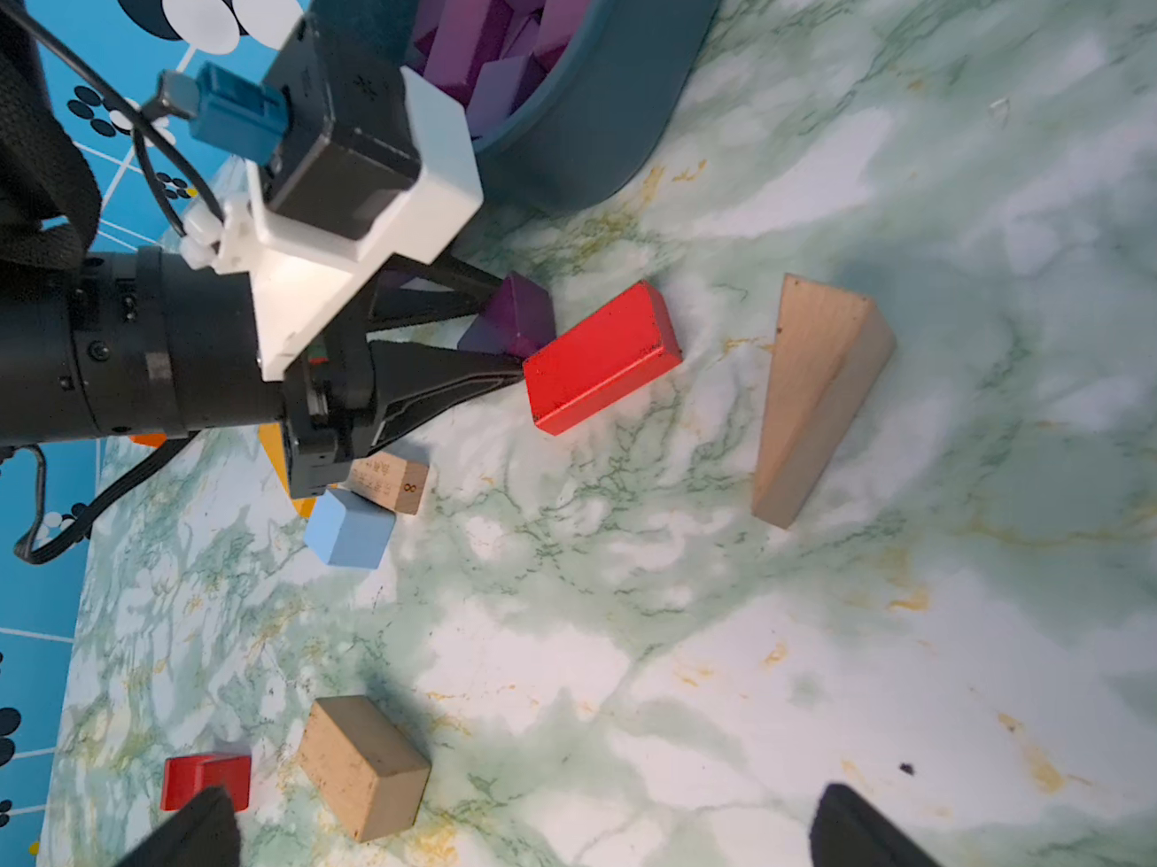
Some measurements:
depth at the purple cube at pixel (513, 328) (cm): 24.9
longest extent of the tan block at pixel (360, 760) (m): 0.062
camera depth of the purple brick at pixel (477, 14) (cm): 25.8
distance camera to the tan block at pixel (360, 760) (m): 0.244
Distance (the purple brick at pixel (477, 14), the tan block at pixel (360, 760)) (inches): 11.8
